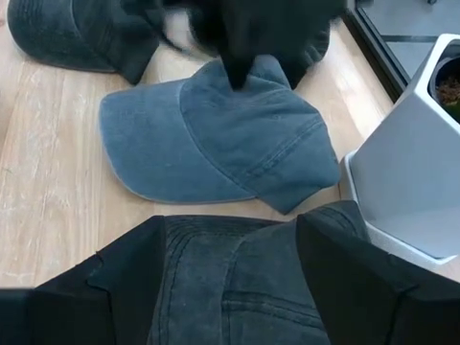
Is the separation between the hat @ (209, 144) and the tool tip below 30 cm? Yes
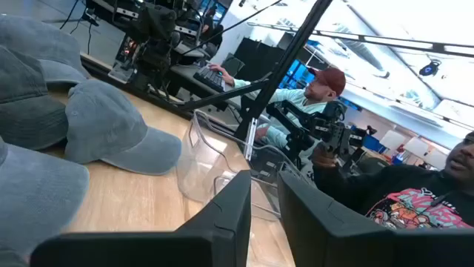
Is the separation between the grey hat @ (43, 181) and the tool tip below 50 cm? Yes
